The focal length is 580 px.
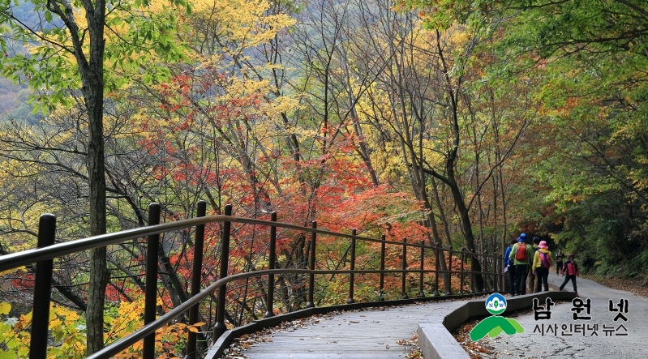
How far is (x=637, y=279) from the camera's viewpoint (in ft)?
104

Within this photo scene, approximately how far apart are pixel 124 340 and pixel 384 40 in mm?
17141

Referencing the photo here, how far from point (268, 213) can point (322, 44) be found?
9617 millimetres

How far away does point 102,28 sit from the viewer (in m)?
6.93

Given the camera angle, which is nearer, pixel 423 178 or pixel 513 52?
pixel 513 52

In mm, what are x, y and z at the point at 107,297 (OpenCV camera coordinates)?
(-4407, 2410, 11906)

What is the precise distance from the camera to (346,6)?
59.8 feet

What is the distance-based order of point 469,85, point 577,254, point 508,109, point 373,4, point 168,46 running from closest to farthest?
point 168,46 → point 469,85 → point 373,4 → point 508,109 → point 577,254

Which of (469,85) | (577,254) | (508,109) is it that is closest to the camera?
(469,85)

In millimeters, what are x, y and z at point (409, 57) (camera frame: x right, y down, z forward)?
(2836, -4040, 19297)

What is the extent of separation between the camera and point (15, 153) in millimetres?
10859

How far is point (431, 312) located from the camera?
29.6ft

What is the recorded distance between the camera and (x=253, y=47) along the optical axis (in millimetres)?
18406

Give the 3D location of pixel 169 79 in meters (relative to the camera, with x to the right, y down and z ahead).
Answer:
(-3.04, -1.96, 11.49)

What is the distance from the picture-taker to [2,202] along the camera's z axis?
394 inches

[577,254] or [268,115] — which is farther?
[577,254]

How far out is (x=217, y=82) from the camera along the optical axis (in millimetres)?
13406

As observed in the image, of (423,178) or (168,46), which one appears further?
(423,178)

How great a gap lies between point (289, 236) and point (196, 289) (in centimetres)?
899

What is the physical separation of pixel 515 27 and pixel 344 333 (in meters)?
8.80

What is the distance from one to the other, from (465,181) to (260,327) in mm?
22945

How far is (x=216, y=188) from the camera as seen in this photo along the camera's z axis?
11.7 m

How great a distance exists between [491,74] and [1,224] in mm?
10541
